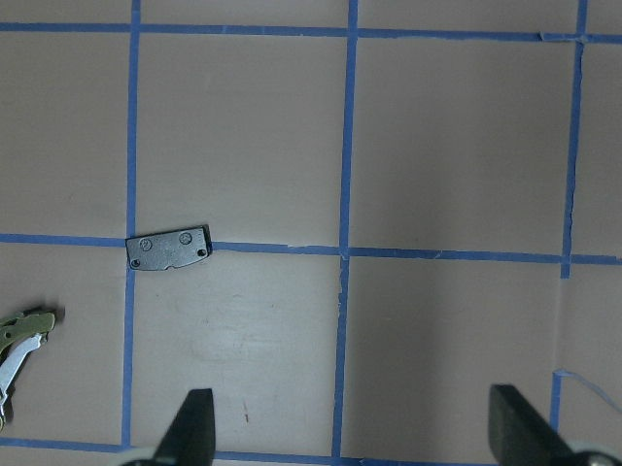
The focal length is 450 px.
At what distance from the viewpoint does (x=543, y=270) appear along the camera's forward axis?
0.495 m

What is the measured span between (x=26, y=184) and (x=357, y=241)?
378 millimetres

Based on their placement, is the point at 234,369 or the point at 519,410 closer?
the point at 519,410

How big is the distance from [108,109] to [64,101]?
51 mm

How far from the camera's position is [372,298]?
0.502 m

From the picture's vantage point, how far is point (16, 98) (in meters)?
0.505

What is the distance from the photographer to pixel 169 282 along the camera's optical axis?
508 mm

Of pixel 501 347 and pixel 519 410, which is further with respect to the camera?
pixel 501 347

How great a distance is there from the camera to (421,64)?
1.606 feet

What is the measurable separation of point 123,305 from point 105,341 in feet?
0.154

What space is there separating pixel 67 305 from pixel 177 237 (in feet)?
0.501

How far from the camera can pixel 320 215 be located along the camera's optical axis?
500mm

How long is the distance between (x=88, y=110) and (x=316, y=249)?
29.8cm

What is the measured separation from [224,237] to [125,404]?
22.4cm

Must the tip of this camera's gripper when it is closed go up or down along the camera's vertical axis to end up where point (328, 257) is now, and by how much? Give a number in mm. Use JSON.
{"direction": "up", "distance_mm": 32}

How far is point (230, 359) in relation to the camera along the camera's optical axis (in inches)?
20.07

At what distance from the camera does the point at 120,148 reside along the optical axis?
0.504 m

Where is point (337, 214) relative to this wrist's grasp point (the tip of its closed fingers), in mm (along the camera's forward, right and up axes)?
(339, 14, 80)

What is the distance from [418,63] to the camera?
1.606ft

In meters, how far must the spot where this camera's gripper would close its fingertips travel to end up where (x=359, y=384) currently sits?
0.366

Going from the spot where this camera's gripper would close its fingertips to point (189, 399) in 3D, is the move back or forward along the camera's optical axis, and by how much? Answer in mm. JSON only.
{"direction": "back", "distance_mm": 24}

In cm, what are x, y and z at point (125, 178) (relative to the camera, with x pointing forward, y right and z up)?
(50.5, -21.0, 6.4)

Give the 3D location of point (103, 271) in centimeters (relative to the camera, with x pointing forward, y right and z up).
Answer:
(51.0, -23.8, -4.1)

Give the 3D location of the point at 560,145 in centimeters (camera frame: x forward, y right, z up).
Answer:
(48.9, 26.8, 9.7)
